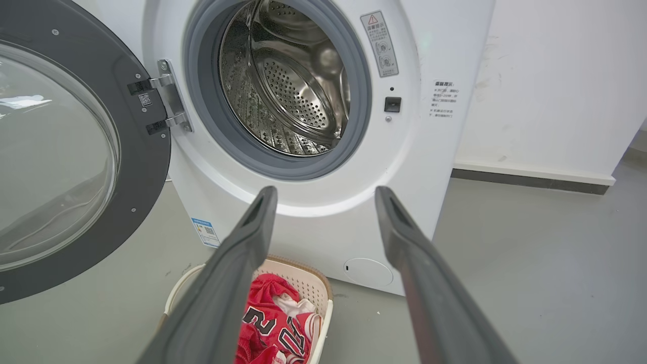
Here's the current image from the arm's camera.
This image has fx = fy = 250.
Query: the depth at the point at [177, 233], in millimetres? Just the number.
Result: 857
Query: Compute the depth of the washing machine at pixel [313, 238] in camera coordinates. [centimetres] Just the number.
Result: 56.9
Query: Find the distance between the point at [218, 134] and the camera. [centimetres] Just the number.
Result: 51.3
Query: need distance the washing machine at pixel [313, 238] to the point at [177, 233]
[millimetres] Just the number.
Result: 559
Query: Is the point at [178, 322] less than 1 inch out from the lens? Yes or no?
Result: No
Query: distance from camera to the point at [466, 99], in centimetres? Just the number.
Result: 31.4
